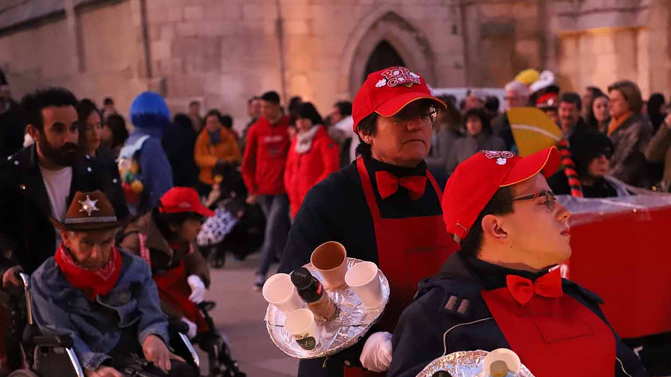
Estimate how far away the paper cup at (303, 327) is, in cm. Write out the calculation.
Opposite edges: (304, 308), (304, 349)
Physical size ≈ 11.4 cm
Size in pixels = 349 − 308 = 41 px
Focal length ≈ 1120 px
Distance from the camera = focal length × physical size / size in pixels = 1120 × 11.4 / 41 = 311.4 cm
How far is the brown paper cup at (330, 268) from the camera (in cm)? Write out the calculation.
Opposite edges: (330, 241), (330, 289)
Physical size ≈ 13.9 cm
Size in pixels = 289 − 241 = 48 px
Distance from the camera = focal length × physical size / size in pixels = 1120 × 13.9 / 48 = 324.3 cm
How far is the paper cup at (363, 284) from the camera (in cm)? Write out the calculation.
Opposite edges: (367, 261), (368, 308)
Physical size ≈ 13.4 cm
Size in pixels = √((368 − 367)² + (308 − 261)²) = 47 px
Distance from the camera = focal length × physical size / size in pixels = 1120 × 13.4 / 47 = 319.3 cm
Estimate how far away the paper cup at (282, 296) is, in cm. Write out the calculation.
Opposite edges: (271, 275), (290, 313)
Physical size ≈ 11.8 cm
Size in pixels = √((290 − 271)² + (313 − 275)²) = 42 px
Distance from the camera = focal length × physical size / size in pixels = 1120 × 11.8 / 42 = 314.7 cm
